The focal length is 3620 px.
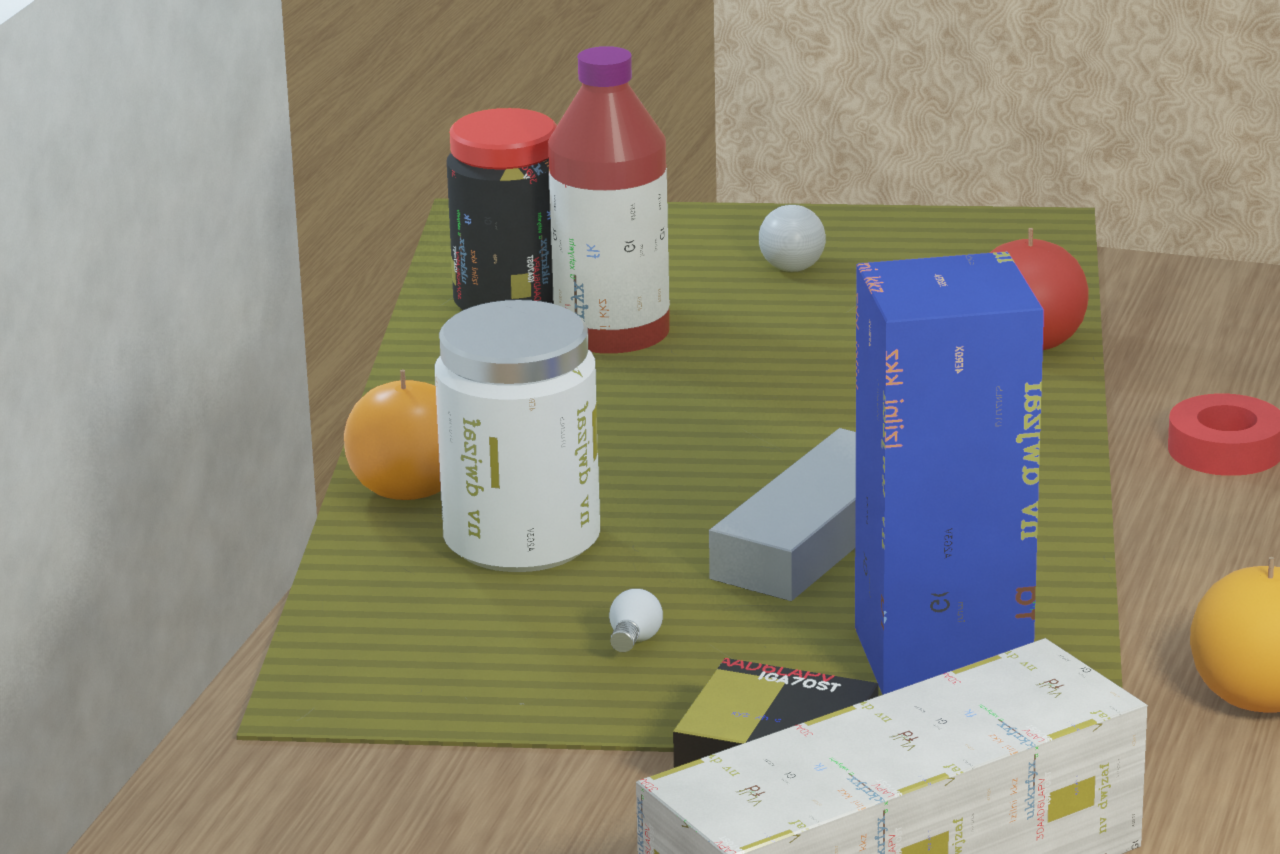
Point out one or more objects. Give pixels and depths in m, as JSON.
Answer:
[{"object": "block", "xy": [791, 524], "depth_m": 1.806}, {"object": "jar", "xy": [500, 207], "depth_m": 2.065}]

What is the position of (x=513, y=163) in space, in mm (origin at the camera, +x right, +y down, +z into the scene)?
(-72, -150, 2057)

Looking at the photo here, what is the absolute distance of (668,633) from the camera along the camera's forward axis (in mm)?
1768

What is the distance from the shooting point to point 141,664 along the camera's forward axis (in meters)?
2.22

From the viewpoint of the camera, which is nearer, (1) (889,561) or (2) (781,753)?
(2) (781,753)

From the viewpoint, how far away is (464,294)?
210.2 centimetres

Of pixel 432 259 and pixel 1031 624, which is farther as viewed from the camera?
pixel 432 259

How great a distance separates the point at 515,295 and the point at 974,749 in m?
0.64

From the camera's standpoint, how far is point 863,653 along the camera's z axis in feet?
5.73

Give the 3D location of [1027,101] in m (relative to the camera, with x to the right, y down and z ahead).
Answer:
(0.261, -0.219, 2.435)

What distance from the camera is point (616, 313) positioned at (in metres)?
2.05

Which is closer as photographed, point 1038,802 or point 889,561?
point 1038,802

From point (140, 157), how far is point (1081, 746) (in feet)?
2.67

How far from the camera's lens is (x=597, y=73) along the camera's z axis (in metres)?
2.01

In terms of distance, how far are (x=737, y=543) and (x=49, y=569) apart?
1.574 feet

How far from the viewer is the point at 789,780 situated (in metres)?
1.51

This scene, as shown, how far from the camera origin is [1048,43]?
2.41 m

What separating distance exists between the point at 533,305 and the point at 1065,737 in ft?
1.39
